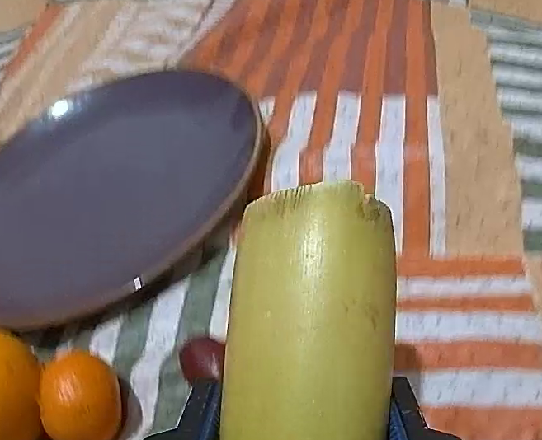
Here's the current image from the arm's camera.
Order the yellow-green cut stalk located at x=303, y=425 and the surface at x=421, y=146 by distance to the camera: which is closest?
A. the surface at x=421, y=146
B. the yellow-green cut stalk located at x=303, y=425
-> B
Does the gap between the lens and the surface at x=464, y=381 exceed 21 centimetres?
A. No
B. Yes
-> A
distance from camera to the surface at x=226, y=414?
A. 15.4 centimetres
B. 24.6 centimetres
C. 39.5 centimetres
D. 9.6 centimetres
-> D
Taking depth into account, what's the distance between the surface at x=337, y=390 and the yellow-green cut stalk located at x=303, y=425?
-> 0.9 centimetres.
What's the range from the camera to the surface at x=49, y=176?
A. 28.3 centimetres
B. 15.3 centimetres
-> A
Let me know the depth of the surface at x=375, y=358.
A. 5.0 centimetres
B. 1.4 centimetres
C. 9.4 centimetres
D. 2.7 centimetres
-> C
